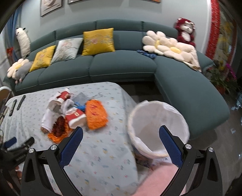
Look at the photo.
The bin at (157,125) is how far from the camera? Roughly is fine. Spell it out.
forty-eight centimetres
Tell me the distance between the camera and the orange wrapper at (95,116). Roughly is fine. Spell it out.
thirty-four centimetres
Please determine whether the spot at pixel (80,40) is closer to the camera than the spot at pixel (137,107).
no
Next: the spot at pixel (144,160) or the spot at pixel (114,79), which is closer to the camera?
the spot at pixel (144,160)
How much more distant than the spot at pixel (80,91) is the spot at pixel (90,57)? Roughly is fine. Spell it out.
fifty-one centimetres
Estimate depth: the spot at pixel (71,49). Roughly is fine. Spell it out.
ninety-five centimetres
